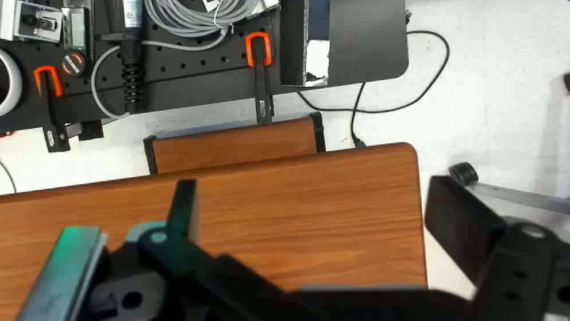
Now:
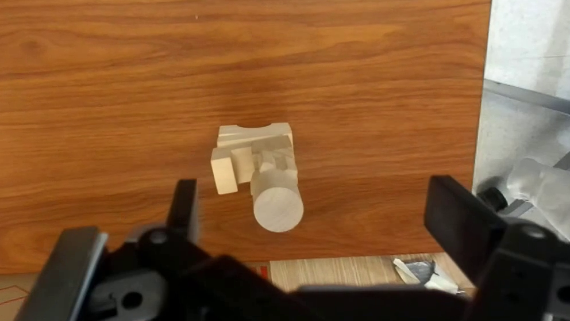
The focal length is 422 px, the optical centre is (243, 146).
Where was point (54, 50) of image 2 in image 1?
hidden
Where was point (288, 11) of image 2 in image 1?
[287, 245]
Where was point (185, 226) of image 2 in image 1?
on the gripper
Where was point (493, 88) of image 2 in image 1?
[491, 193]
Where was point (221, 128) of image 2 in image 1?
hidden
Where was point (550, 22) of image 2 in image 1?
[538, 127]
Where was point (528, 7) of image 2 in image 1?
[516, 117]
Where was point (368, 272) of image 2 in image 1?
out of view
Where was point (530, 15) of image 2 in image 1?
[518, 123]
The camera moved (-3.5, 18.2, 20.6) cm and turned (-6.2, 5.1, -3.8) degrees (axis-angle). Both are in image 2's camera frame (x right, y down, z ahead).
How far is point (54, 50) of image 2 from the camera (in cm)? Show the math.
Same point in image 1: hidden, so can't triangulate
Estimated depth ≈ 36.0 cm
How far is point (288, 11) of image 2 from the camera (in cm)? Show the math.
Same point in image 1: (287, 245)
Lens distortion: small
With the camera's turn undone = (287, 245) rotated by (6.2, -5.1, 3.8) degrees = (244, 199)
Disparity in y = 199 - 11 = 188 px
Pixels from centre = 199 - 146 = 53 px
Depth = (focal length * move down - pixels from centre * move ahead) / disparity = (422 * 18.2 - 53 * 20.6) / 188 = (7680.4 - 1091.8) / 188 = 6588.6 / 188 = 35.0 cm
